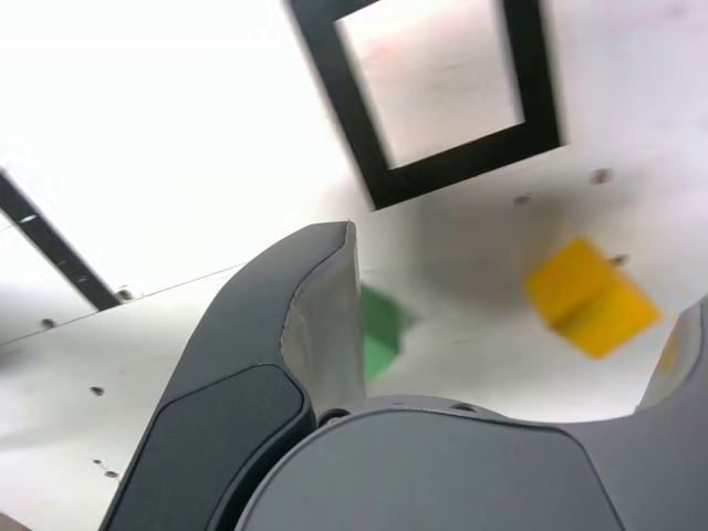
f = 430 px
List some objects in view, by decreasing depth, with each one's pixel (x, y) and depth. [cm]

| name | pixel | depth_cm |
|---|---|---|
| green block | [382, 319] | 24.4 |
| yellow cube | [578, 292] | 21.5 |

